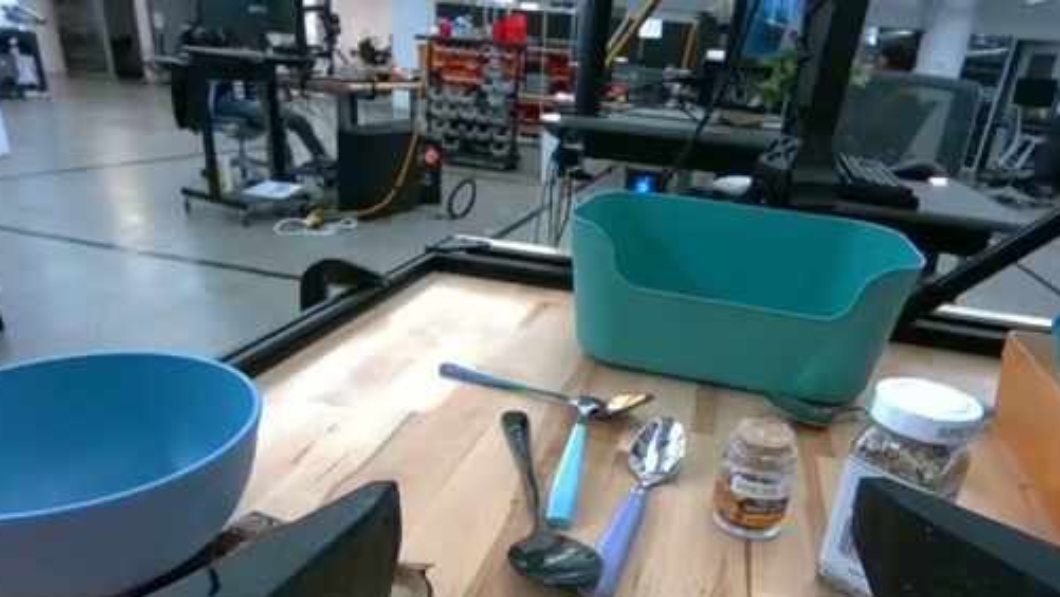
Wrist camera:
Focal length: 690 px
### Would a 3 in slot accommodate the small spice jar at 756,475 widthwise? Write 1 for yes and 0 for no.
1

### Okay, and how long is the small spice jar at 756,475? Tell me briefly.
2.6 in, roughly.

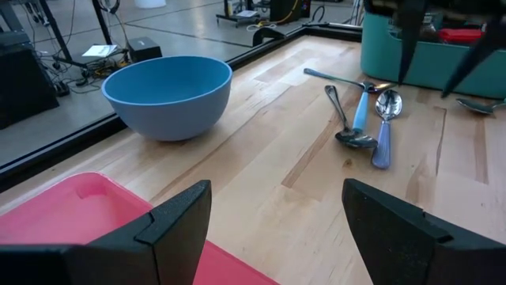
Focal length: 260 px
### Would a 8 in slot accommodate the blue bowl at 168,93 widthwise? Write 1 for yes and 0 for no.
1

